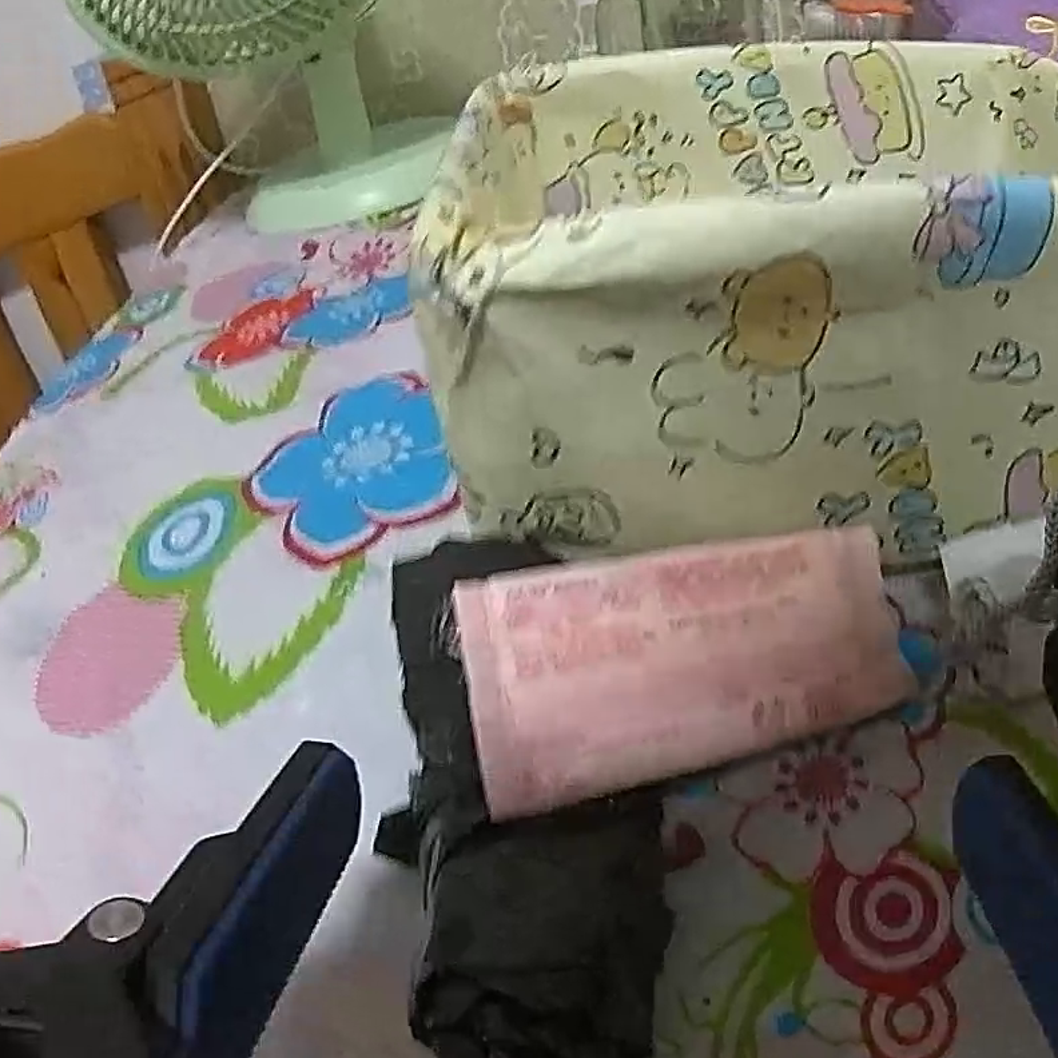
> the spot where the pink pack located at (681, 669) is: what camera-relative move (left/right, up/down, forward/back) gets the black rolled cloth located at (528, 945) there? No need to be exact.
2 cm to the right, then 4 cm up, then 3 cm forward
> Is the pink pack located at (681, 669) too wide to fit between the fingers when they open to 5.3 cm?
no
